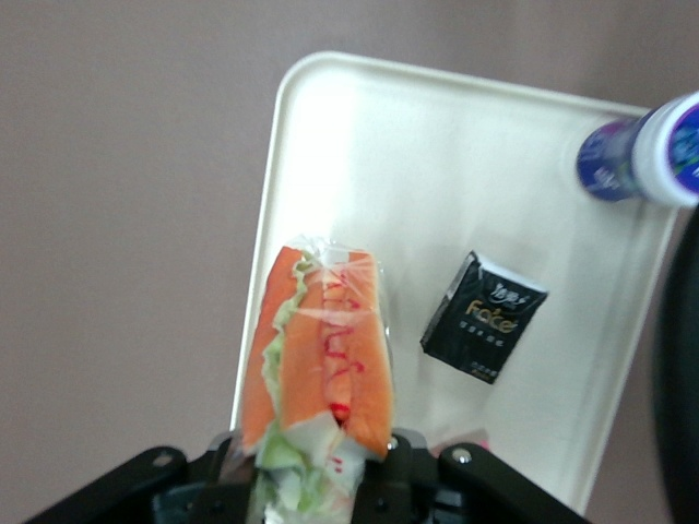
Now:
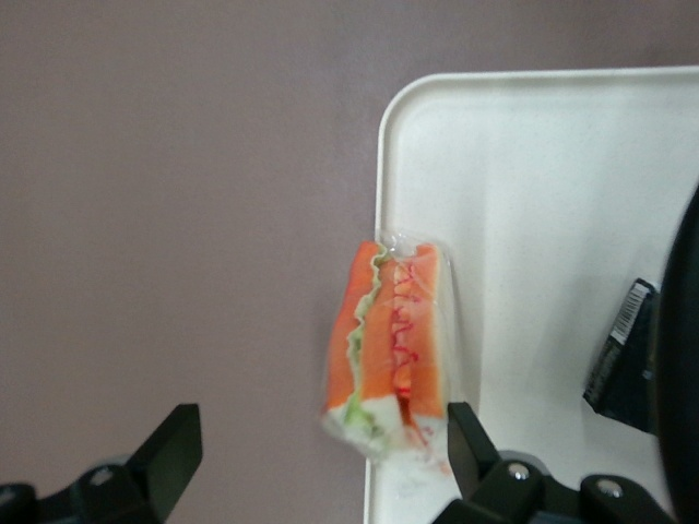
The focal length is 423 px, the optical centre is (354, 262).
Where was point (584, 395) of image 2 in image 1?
[421, 341]
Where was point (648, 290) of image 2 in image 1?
[473, 259]
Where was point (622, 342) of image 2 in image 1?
[450, 298]
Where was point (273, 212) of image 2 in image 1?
[172, 153]
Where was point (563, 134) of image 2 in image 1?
[431, 125]
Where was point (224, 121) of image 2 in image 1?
[130, 56]
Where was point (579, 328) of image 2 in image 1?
[424, 286]
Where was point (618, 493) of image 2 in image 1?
on the gripper
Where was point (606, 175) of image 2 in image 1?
[460, 164]
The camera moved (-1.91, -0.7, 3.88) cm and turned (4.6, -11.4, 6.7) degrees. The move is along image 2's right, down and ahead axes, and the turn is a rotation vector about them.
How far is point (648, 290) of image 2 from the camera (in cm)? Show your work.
In image 1: (473, 259)
Lens distortion: small
Without the rotation = (473, 259) rotated by (-4.6, 11.4, -6.7) degrees = (571, 274)
Shift in x = 571 - 648 = -77 px
Pixels from centre = 571 - 354 = 217 px
Depth = (focal length × move right - pixels from centre × move ahead) / shift = (423 × (-1.91) - 217 × 3.88) / (-77) = (-807.93 - 841.96) / (-77) = -1649.89 / (-77) = 21.4 cm
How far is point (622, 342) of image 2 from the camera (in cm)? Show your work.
In image 1: (450, 298)
Lens distortion: small
Without the rotation = (450, 298) rotated by (-4.6, 11.4, -6.7) degrees = (551, 319)
Shift in x = 551 - 622 = -71 px
Pixels from centre = 551 - 354 = 197 px
Depth = (focal length × move right - pixels from centre × move ahead) / shift = (423 × (-1.91) - 197 × 3.88) / (-71) = (-807.93 - 764.36) / (-71) = -1572.29 / (-71) = 22.1 cm
